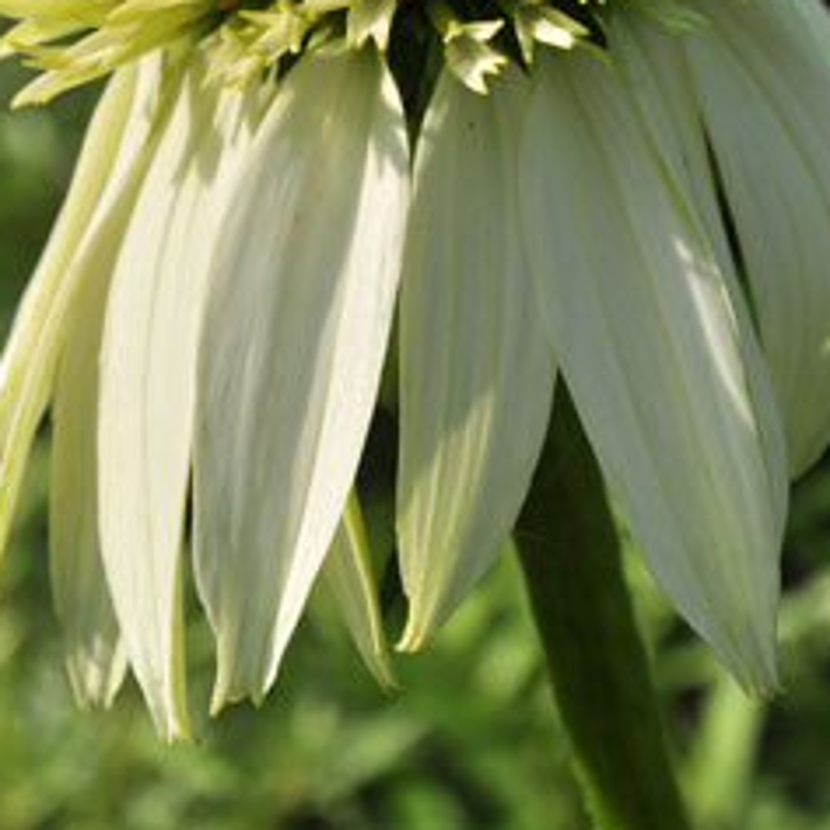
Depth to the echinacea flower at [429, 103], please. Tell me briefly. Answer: Depth: 21.4 centimeters.
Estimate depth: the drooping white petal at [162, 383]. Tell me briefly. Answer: Around 20.7 centimeters.
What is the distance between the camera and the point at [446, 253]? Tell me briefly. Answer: 20.4 centimeters from the camera.
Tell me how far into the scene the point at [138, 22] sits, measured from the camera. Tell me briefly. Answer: 21.7 centimeters.
